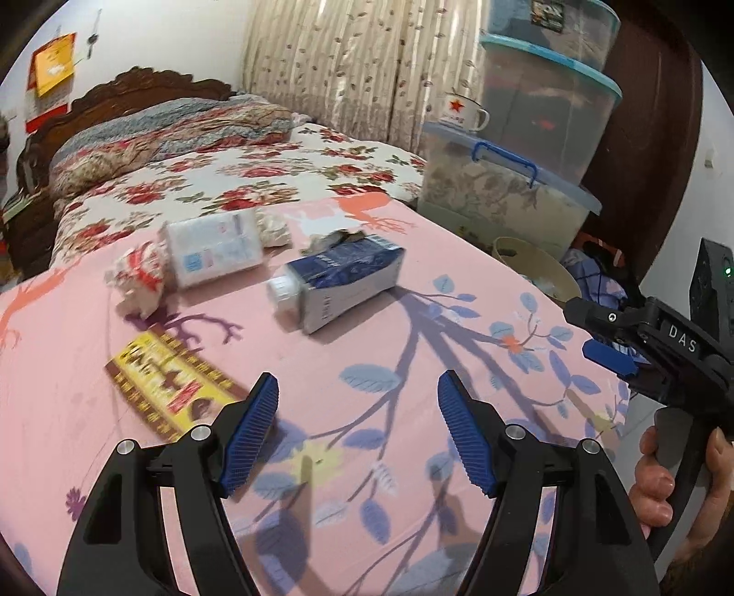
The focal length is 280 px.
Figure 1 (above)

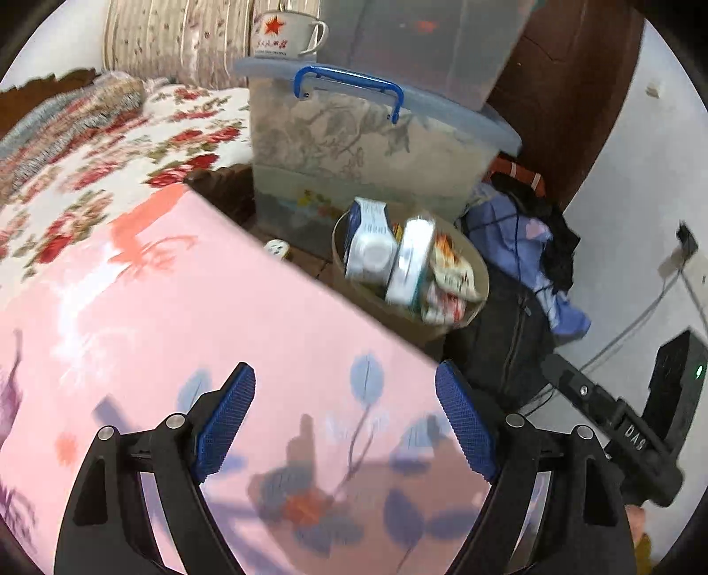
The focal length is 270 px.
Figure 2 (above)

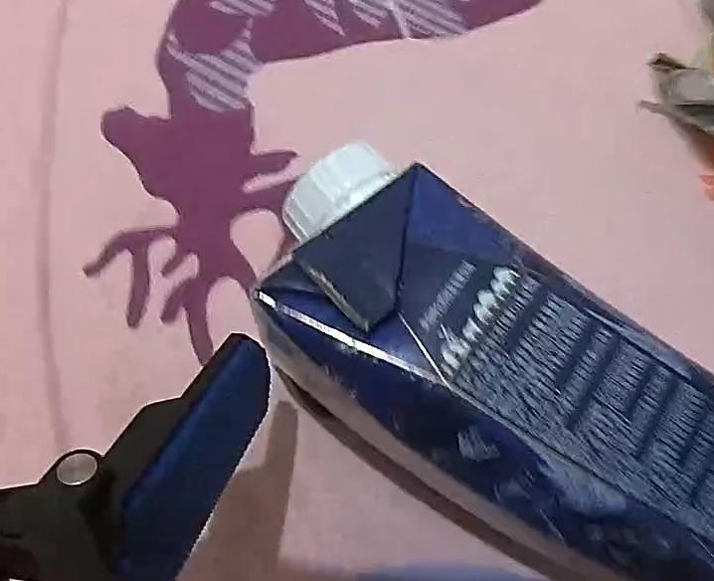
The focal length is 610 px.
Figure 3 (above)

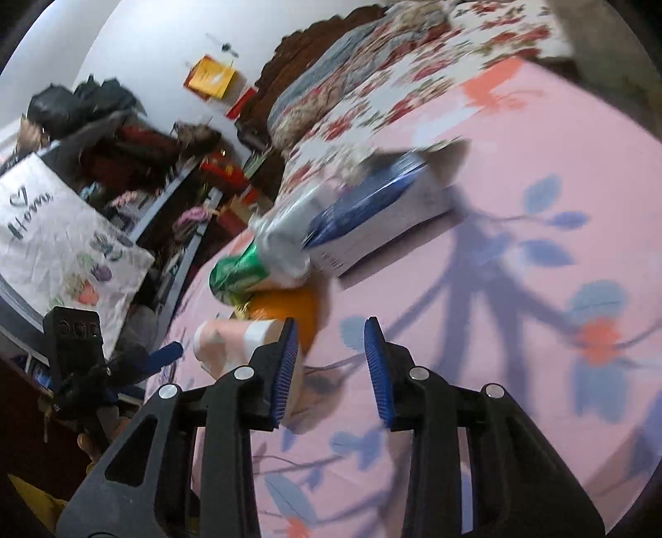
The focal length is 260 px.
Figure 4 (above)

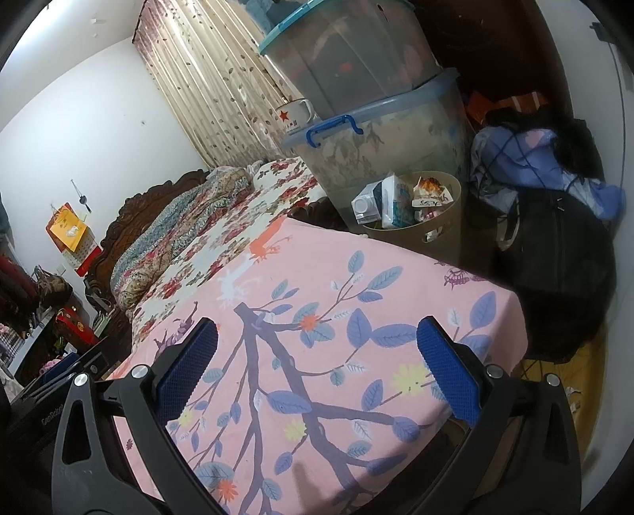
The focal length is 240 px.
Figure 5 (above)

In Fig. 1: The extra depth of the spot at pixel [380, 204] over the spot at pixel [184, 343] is 328 mm.
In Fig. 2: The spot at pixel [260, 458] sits 154 mm from the camera.
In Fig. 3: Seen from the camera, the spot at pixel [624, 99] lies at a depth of 191 mm.
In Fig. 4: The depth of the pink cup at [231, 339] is 163 mm.
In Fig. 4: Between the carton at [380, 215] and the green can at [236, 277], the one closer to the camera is the carton.
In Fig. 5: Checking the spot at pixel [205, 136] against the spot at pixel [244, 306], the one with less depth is the spot at pixel [244, 306].
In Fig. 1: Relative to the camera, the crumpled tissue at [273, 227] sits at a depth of 316 mm.
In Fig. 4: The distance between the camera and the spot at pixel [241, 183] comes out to 1976 mm.
